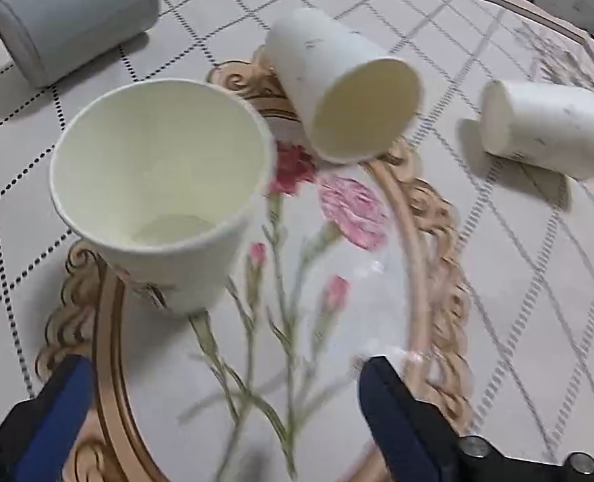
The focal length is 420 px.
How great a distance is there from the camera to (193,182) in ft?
0.55

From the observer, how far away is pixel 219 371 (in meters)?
0.18

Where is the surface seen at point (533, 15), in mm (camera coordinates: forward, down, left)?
(443, -306, -342)

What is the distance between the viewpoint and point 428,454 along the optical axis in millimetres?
65

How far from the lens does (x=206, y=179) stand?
16.5cm

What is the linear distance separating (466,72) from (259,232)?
25.1 centimetres

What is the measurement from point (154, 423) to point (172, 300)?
0.06 meters

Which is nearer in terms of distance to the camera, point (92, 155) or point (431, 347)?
point (92, 155)

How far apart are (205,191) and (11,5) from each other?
0.19 m

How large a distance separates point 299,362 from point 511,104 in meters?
0.21

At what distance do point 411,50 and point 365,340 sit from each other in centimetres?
25.8

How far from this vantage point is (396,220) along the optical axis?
238mm

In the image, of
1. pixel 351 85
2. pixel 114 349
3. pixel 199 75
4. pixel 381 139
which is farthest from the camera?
pixel 199 75

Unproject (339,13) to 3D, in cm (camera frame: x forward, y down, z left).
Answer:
(34.0, -20.7, -4.6)

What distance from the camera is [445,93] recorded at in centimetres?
30.6

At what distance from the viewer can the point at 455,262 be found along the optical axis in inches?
9.11

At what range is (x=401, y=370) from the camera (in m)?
0.20

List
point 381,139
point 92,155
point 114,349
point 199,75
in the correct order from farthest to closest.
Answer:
point 199,75 > point 381,139 > point 114,349 > point 92,155

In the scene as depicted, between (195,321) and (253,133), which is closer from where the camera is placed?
(253,133)

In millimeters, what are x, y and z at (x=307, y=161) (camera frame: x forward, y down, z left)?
(248, -48, -7)

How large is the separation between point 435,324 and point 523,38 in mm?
390

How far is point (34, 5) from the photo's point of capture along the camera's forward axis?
0.636 ft

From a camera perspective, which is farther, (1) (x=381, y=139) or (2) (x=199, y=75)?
(2) (x=199, y=75)
